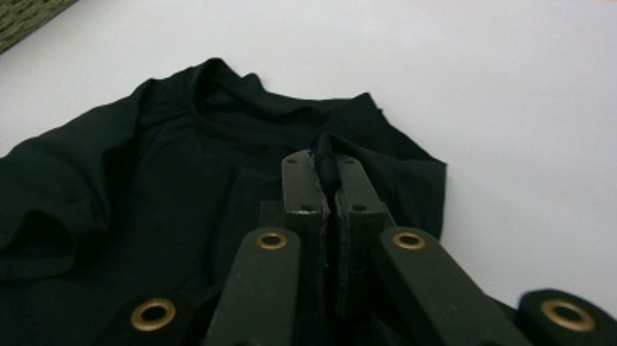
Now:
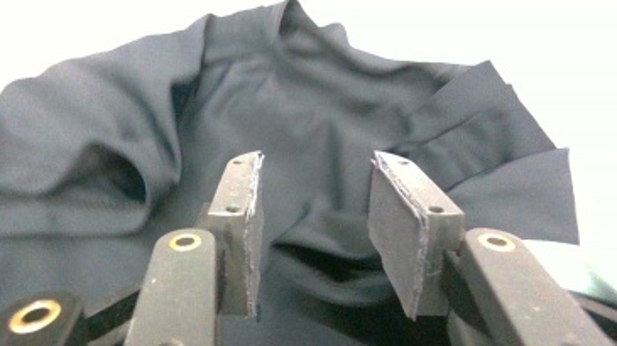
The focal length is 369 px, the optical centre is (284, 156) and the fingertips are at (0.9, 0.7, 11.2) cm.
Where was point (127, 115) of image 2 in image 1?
[68, 183]
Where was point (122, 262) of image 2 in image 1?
[62, 296]
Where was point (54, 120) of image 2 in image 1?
[12, 194]
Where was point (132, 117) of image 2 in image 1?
[72, 183]
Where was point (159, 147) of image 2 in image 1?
[93, 205]
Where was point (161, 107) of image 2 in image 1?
[95, 172]
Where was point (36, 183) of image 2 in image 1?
out of view
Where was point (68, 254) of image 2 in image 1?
[22, 294]
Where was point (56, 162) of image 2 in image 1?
[9, 228]
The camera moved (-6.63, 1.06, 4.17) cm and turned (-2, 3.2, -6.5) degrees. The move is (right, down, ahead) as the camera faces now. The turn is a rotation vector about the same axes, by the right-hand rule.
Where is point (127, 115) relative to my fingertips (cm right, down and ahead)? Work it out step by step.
In image 1: (68, 183)
Lens distortion: small
Corrected for the turn = (68, 183) rotated by (2, -3.2, 6.5) degrees = (39, 144)
Shift in x = 39 - 127 = -88 px
Pixels from centre = 39 - 284 = -245 px
Depth = (focal length * move right - pixels from centre * move ahead) / shift = (369 * (-6.63) - (-245) * 4.17) / (-88) = (-2446.47 - (-1021.65)) / (-88) = -1424.82 / (-88) = 16.2 cm
Right of the camera = (x - centre x) * depth / focal length = (127 - 284) * 16.2 / 369 = -6.9 cm
Down from the camera = (y - centre y) * depth / focal length = (115 - 156) * 16.2 / 369 = -1.8 cm
Offset = (right, down, depth) - fingertips = (-6.9, -1.8, 16.2) - (0.9, 0.7, 11.2) = (-7.8, -2.5, 5.0) cm
Would the fingertips close on that exact spot? no
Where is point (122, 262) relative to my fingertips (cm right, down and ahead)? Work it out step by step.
In image 1: (62, 296)
Lens distortion: small
Corrected for the turn = (62, 296) rotated by (2, -3.2, 6.5) degrees = (21, 259)
Shift in x = 21 - 122 = -101 px
Pixels from centre = 21 - 284 = -263 px
Depth = (focal length * move right - pixels from centre * move ahead) / shift = (369 * (-6.63) - (-263) * 4.17) / (-101) = (-2446.47 - (-1096.71)) / (-101) = -1349.76 / (-101) = 13.4 cm
Right of the camera = (x - centre x) * depth / focal length = (122 - 284) * 13.4 / 369 = -5.9 cm
Down from the camera = (y - centre y) * depth / focal length = (262 - 156) * 13.4 / 369 = 3.8 cm
Offset = (right, down, depth) - fingertips = (-5.9, 3.8, 13.4) - (0.9, 0.7, 11.2) = (-6.8, 3.1, 2.2) cm
Would the fingertips close on that exact spot? no
